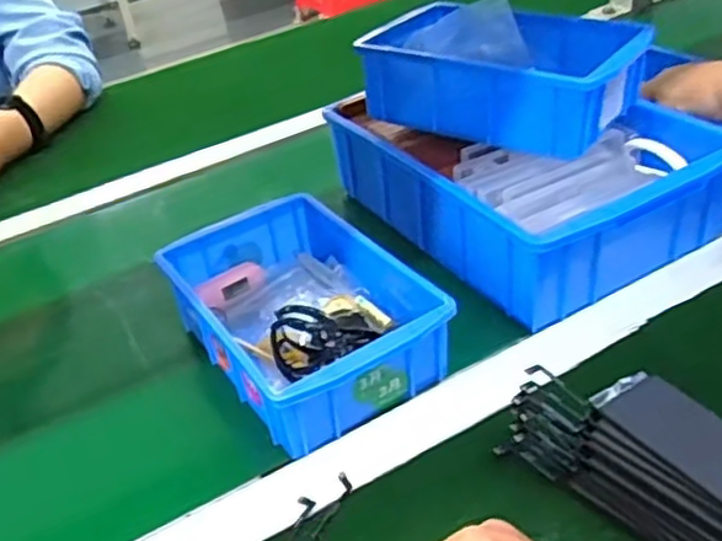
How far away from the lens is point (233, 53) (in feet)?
3.644

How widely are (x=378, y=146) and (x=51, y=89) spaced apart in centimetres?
48.8

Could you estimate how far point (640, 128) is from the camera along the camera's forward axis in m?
0.639

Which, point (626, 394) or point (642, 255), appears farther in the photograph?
point (642, 255)

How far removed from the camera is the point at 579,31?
0.634 m

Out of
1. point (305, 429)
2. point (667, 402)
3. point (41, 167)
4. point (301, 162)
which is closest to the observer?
point (667, 402)

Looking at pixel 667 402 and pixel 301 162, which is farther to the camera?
pixel 301 162

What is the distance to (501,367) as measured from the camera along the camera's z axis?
478 millimetres

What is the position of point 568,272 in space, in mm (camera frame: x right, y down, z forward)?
(140, 1, 530)

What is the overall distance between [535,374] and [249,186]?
0.434m

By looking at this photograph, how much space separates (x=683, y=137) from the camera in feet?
1.984

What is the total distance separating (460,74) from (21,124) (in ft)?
1.779

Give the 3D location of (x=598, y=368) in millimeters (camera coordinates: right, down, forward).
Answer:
(155, 64, 514)

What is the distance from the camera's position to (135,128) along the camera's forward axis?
93.4 centimetres

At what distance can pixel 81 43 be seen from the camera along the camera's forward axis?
0.995m

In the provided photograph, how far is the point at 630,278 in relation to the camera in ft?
1.925

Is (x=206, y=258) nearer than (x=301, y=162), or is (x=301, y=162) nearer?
(x=206, y=258)

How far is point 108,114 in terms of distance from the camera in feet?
3.209

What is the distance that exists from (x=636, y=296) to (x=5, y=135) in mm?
667

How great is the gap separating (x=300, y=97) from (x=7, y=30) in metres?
0.411

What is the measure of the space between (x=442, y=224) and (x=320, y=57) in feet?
1.614

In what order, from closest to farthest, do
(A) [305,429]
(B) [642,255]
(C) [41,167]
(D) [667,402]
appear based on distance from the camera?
(D) [667,402], (A) [305,429], (B) [642,255], (C) [41,167]

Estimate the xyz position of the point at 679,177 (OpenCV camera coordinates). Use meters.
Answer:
(0.212, -0.062, 0.524)
